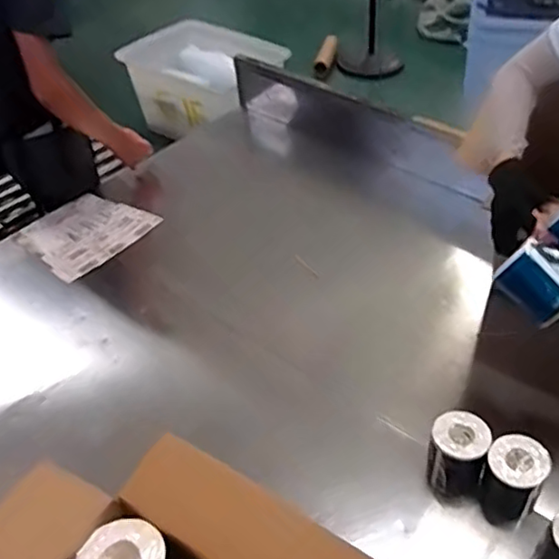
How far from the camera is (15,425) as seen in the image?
1.229 metres

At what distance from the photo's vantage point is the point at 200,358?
1.446 meters

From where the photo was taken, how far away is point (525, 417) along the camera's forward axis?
44.59 inches

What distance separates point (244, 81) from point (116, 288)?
0.791m

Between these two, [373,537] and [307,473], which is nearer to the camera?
[373,537]

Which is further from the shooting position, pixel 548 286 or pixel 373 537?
pixel 373 537

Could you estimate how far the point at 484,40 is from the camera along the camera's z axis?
253.1 cm

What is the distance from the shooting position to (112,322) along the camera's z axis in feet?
4.679

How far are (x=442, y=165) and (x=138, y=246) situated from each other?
0.780 metres

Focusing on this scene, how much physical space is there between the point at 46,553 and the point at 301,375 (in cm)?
78.6

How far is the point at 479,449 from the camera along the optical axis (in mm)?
923

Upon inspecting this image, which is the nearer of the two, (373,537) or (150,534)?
(150,534)

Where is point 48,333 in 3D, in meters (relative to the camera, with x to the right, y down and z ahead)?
(-0.483, 0.127, 1.366)

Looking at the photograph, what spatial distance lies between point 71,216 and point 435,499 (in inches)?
45.63

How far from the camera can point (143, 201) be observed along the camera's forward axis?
1.758 meters

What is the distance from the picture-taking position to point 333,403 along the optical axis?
1369mm

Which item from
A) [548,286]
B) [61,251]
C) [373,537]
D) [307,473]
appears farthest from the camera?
[61,251]

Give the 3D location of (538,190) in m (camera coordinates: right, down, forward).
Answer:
(0.458, -0.150, 1.079)

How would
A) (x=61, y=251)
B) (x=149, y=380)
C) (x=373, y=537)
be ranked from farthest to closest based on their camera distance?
(x=61, y=251), (x=149, y=380), (x=373, y=537)

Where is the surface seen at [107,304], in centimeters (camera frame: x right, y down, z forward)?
(-38.8, 7.0, 147.5)

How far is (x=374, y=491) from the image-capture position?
104.3 centimetres

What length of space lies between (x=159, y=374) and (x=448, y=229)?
80.7cm

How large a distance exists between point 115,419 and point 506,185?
885 millimetres
